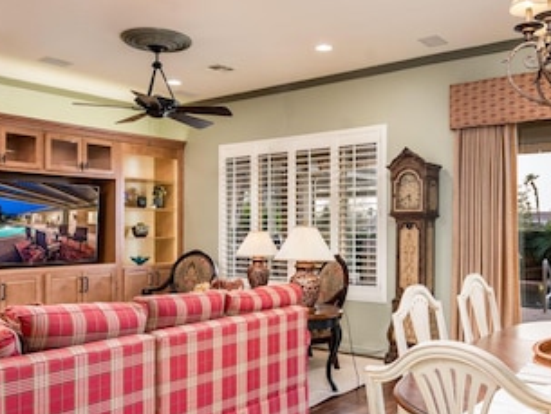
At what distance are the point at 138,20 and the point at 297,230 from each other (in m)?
2.05

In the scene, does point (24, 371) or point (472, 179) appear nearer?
point (24, 371)

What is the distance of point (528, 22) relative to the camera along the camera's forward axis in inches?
98.9

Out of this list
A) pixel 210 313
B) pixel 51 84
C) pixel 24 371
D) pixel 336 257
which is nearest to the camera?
pixel 24 371

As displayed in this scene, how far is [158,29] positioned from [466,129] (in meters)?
2.76

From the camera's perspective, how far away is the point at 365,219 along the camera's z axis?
5.80 meters

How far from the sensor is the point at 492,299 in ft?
10.5

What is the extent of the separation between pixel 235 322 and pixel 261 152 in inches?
146

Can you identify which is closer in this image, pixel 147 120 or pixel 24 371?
pixel 24 371

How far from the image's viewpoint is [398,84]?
18.7ft

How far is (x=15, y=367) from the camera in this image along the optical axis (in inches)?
91.8

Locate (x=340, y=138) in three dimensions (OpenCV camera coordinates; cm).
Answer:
(69, -69, 605)

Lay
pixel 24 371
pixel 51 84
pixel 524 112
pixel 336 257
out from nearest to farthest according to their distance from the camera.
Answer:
pixel 24 371, pixel 524 112, pixel 336 257, pixel 51 84

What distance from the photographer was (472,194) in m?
5.02

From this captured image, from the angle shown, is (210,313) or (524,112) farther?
(524,112)

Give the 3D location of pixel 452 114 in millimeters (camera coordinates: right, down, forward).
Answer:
(1597, -813, 5175)

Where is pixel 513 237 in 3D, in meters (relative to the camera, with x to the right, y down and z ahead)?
(2.03, 0.26, 4.75)

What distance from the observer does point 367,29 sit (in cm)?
479

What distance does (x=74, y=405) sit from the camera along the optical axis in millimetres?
2526

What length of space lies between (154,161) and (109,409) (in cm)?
537

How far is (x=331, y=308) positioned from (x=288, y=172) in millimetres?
2031

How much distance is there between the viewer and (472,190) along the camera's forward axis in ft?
16.5

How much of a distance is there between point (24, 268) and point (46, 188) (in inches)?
35.6
